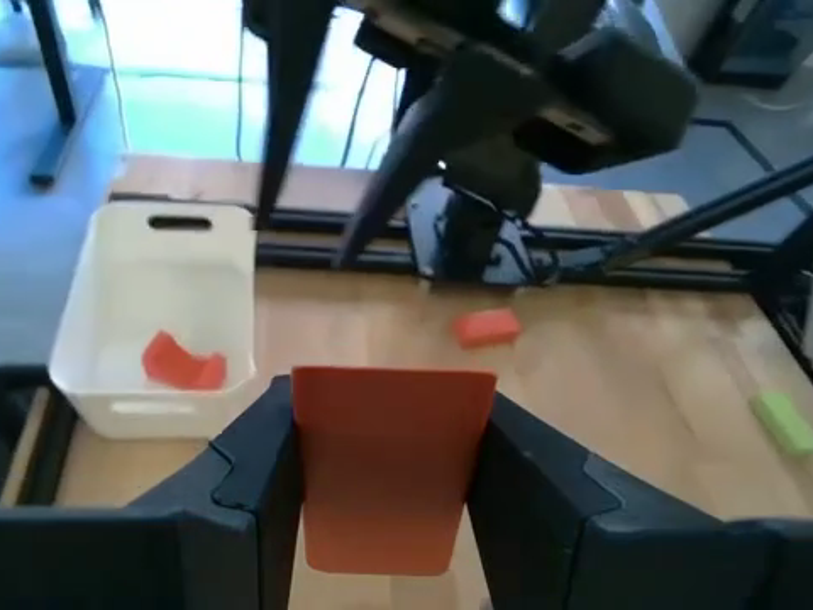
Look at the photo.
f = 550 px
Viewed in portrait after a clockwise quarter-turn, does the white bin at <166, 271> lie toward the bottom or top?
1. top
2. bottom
1. top
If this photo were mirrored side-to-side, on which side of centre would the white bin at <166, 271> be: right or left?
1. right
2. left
1. right
